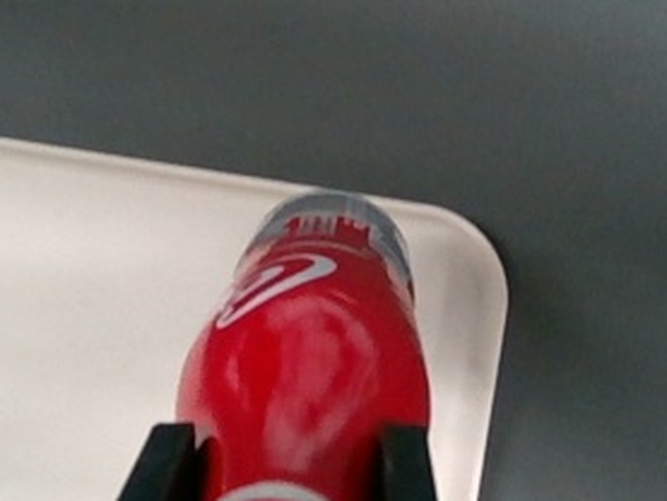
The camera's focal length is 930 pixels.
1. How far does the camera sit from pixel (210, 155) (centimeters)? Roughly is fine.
37
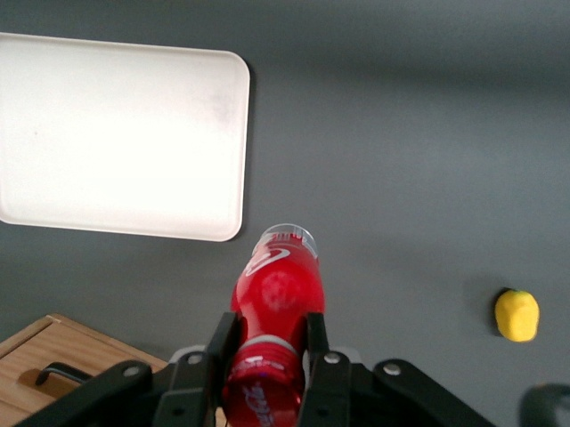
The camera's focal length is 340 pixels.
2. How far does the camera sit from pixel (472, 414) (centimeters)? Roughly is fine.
8
